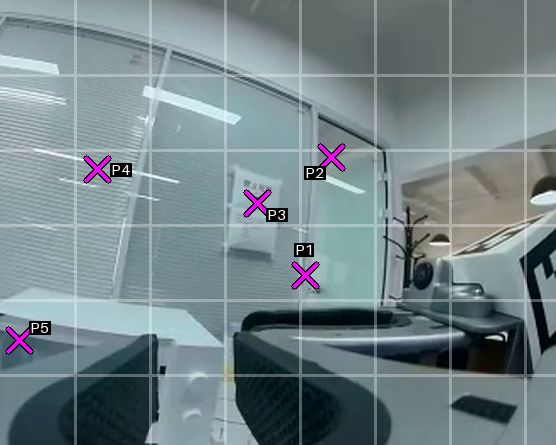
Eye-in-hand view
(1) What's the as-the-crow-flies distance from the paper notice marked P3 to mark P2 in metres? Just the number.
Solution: 0.76
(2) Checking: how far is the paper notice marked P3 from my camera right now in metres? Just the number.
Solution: 1.44
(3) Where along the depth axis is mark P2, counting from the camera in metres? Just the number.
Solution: 1.87
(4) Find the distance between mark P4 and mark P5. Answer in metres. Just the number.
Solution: 0.92
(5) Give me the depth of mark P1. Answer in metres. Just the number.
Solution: 1.60
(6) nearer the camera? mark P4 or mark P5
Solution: mark P5
